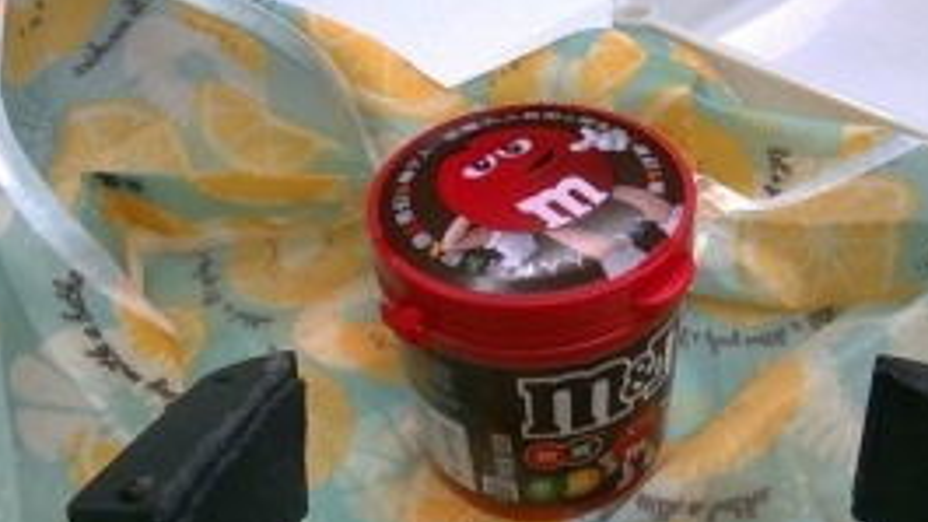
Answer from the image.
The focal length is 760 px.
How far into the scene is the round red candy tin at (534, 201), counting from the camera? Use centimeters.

14.4 centimeters or so.

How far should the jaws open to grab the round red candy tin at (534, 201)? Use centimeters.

Approximately 5.5 centimeters.

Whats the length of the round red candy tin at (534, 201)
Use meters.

Best guess, 0.093 meters.

